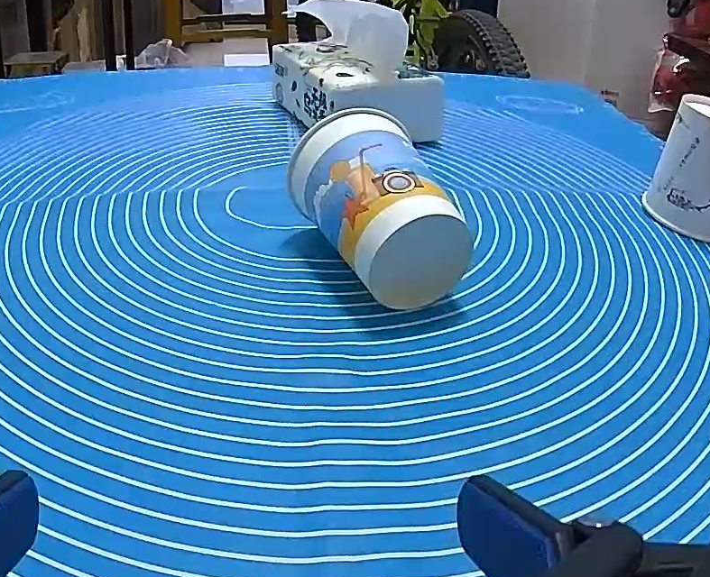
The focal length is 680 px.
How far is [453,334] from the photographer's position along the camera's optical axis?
0.281m

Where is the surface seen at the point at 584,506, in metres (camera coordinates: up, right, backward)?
(-0.069, 0.077, -0.203)

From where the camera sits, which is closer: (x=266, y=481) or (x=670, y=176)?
(x=266, y=481)

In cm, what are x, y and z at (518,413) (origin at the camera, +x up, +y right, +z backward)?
(-4.5, 6.1, -24.0)

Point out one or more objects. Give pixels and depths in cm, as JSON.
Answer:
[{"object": "blue mat", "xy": [71, 362], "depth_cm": 24.3}, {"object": "tissue box", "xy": [355, 92], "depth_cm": 43.4}]

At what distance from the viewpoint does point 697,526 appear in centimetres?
19.6

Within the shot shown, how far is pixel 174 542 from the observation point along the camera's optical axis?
0.589ft

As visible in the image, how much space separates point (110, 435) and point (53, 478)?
26 millimetres

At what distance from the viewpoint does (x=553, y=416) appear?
0.239m

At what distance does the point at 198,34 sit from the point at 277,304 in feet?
8.328

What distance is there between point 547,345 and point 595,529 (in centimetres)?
18.6

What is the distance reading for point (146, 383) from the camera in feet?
0.780

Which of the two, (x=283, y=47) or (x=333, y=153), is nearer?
(x=333, y=153)

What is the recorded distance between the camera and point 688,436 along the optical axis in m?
0.233

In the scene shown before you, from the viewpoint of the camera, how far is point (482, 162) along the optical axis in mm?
459

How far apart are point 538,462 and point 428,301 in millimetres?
93

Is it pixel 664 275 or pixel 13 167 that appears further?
pixel 13 167

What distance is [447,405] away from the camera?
9.51 inches
